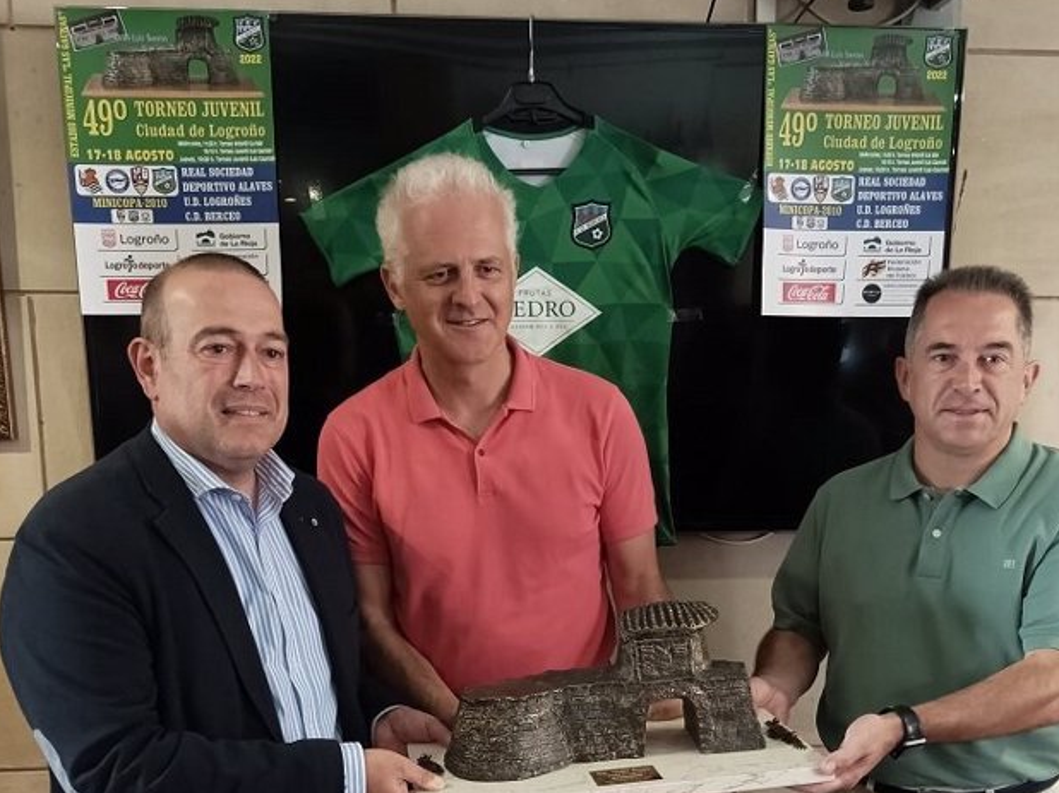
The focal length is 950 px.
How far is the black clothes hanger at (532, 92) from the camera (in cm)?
198.9
